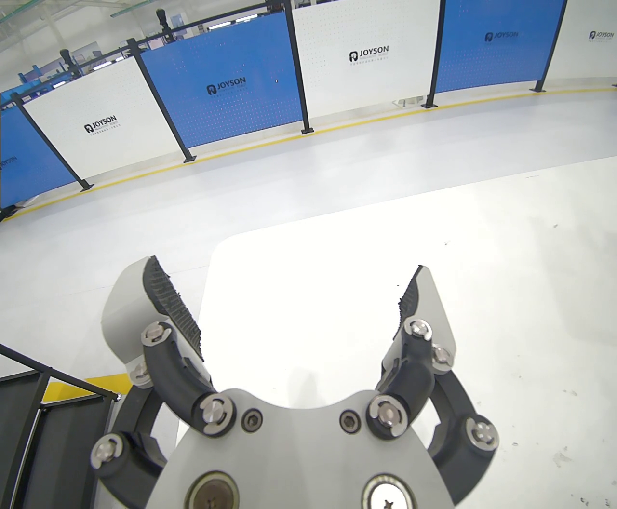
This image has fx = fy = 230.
**Question:** Check which of the spot at (200, 155) and the spot at (387, 312) is farther from the camera.
**Answer:** the spot at (200, 155)

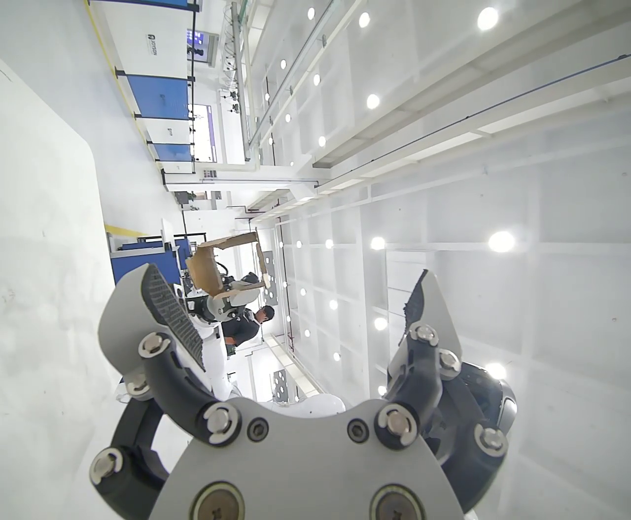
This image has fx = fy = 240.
**Question:** Check which of the spot at (275, 172) and the spot at (534, 438) is farther from the camera.
**Answer:** the spot at (275, 172)

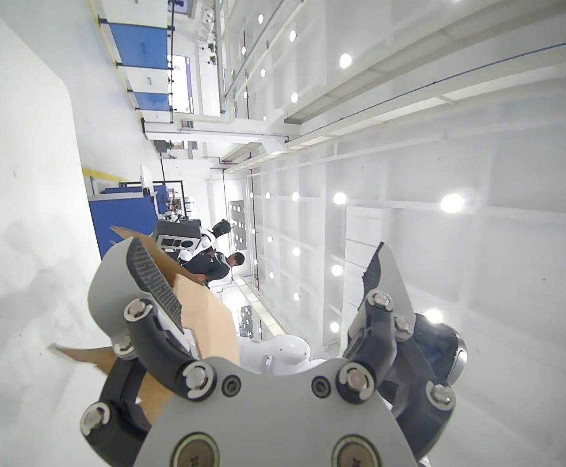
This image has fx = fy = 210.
**Question:** Check which of the spot at (485, 207) and the spot at (330, 37) is farther from the camera.
**Answer:** the spot at (330, 37)

